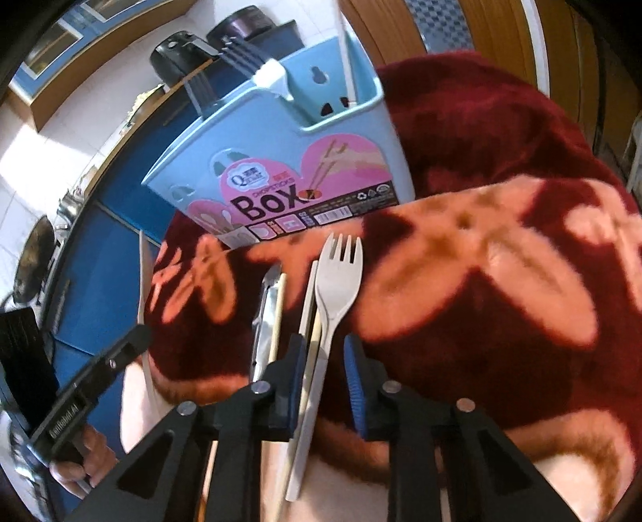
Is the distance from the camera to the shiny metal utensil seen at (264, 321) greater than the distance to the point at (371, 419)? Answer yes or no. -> Yes
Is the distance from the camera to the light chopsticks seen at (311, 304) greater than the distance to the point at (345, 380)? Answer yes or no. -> Yes
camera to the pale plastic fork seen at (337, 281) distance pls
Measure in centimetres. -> The depth is 14.3 centimetres.
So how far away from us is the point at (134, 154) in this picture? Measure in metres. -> 0.464 metres from the camera.
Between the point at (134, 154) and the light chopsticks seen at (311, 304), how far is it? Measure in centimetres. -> About 69.7 centimetres, straight-line.
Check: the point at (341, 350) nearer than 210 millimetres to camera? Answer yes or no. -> Yes
